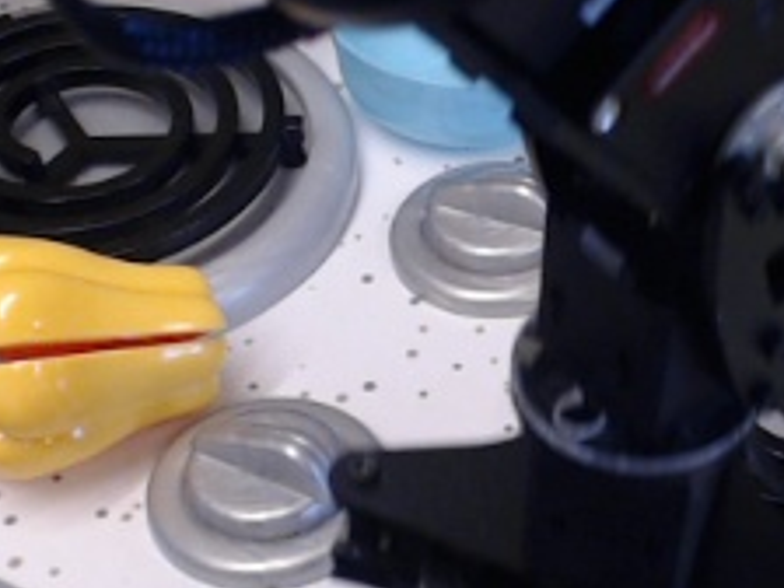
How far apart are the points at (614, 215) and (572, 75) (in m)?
0.059
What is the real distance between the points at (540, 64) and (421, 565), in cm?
14.5
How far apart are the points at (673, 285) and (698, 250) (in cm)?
0.8
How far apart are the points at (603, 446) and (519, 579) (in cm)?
6.7
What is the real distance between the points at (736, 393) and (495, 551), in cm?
6.7
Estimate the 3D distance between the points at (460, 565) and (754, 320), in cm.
9.8
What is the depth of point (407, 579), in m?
0.382
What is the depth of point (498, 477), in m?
0.373
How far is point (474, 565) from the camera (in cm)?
37.4
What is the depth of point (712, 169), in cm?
27.4
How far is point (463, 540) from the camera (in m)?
0.363
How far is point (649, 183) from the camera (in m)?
0.269
